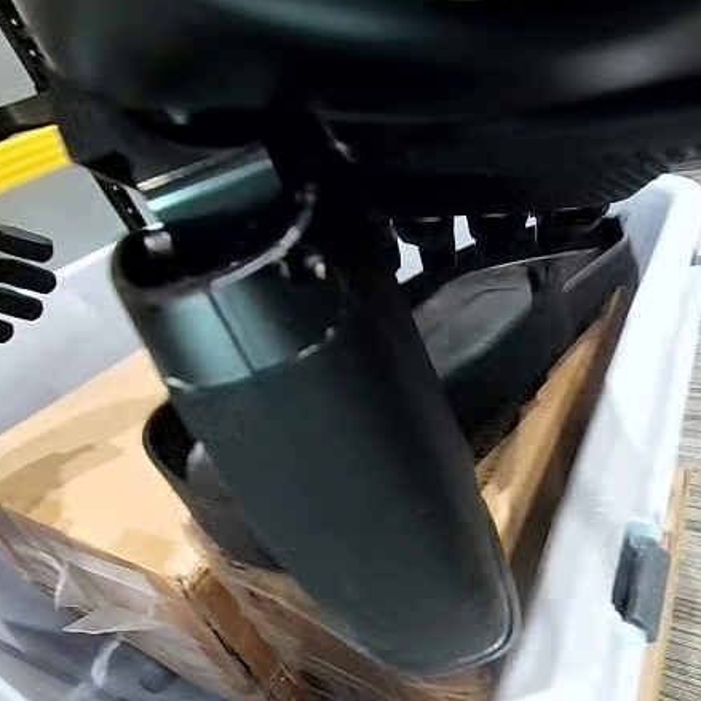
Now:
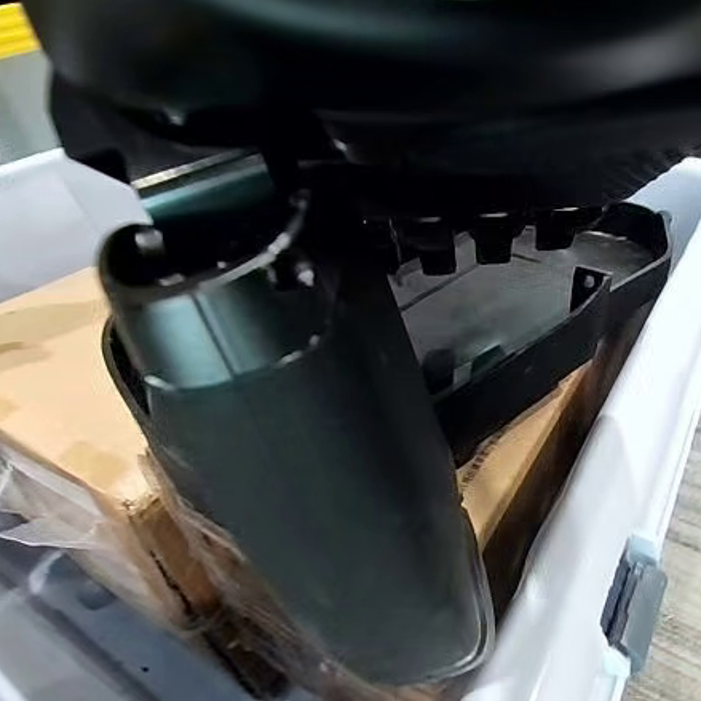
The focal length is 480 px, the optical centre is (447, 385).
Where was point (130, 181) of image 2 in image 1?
on the gripper
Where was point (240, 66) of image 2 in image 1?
on the gripper
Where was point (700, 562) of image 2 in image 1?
out of view
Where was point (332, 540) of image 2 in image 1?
on the gripper
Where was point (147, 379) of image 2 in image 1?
on the gripper
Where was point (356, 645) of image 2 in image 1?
on the gripper
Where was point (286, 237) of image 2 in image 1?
on the gripper
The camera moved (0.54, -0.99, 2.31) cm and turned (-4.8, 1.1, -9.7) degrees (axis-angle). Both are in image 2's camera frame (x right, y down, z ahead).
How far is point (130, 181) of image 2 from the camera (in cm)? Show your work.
Same point in image 1: it moves with the camera, so can't triangulate
Estimated depth ≈ 6.1 cm
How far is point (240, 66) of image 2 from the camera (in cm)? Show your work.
Same point in image 1: it moves with the camera, so can't triangulate
Estimated depth ≈ 4.8 cm
